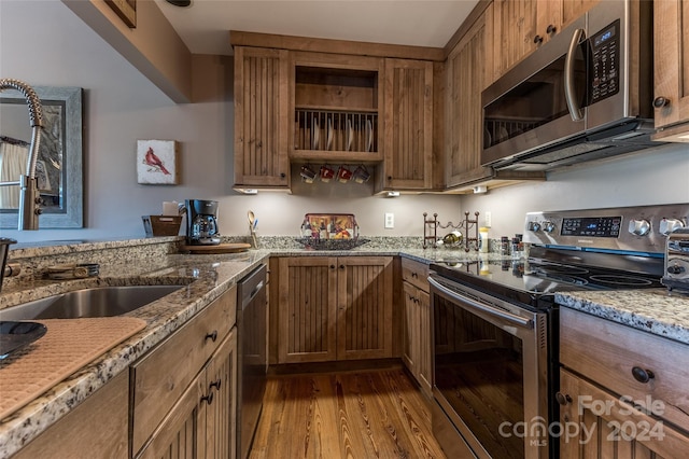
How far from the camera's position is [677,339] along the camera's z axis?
1.90 ft

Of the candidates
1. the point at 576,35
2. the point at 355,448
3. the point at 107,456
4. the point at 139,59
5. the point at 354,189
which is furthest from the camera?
the point at 354,189

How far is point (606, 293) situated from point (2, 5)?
12.7 feet

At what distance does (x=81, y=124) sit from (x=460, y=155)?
2.84 metres

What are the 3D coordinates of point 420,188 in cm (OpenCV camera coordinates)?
(60, -33, 242)

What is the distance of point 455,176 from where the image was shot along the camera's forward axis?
86.7 inches

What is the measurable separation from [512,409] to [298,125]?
2213 mm

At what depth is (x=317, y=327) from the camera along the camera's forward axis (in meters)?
2.16

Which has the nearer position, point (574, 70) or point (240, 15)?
point (574, 70)

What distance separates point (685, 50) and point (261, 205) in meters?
2.41

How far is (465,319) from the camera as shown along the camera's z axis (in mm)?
1305

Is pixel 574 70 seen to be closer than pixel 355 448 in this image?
Yes

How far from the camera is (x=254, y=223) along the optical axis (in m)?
2.53

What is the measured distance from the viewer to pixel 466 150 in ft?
6.73

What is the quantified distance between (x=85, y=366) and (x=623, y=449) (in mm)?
1055

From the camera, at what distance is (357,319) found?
2189 millimetres

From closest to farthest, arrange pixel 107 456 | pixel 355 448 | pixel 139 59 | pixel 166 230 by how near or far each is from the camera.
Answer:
pixel 107 456 < pixel 355 448 < pixel 139 59 < pixel 166 230

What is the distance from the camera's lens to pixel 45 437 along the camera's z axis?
348mm

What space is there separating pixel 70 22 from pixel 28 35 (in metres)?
0.31

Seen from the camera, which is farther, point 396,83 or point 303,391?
point 396,83

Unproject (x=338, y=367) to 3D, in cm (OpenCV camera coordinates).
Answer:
(-4, 101, 223)

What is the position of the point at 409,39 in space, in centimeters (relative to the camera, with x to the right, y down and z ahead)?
(49, -142, 229)

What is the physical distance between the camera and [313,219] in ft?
8.57
